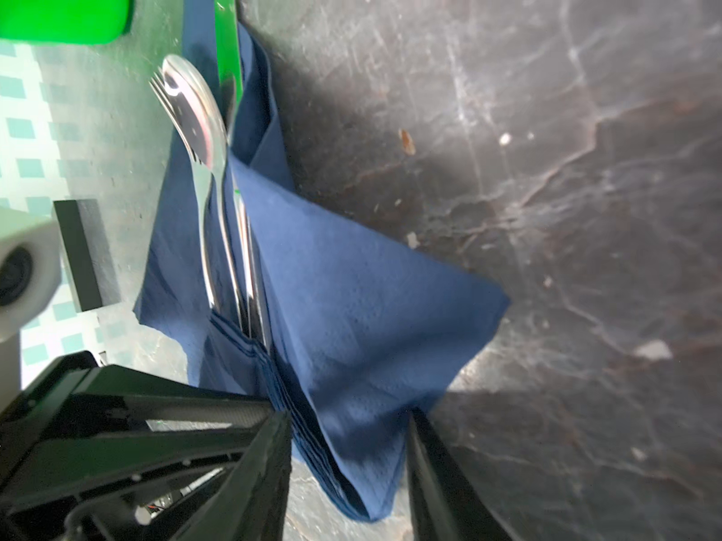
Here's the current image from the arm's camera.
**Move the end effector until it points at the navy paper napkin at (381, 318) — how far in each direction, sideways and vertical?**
right by 1.1 centimeters; up by 3.3 centimeters

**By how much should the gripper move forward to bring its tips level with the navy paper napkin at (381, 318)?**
approximately 1.1 centimeters

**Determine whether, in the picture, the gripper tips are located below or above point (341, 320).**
below

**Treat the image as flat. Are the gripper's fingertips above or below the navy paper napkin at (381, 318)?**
below

